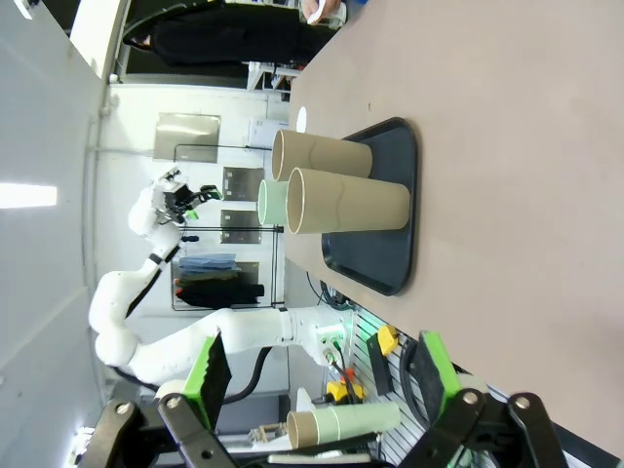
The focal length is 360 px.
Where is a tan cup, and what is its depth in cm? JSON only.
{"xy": [295, 150], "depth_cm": 55.1}
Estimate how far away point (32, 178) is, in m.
2.30
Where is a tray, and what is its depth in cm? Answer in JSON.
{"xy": [375, 258], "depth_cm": 56.9}
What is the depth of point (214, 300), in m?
4.09
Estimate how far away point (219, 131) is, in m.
4.24
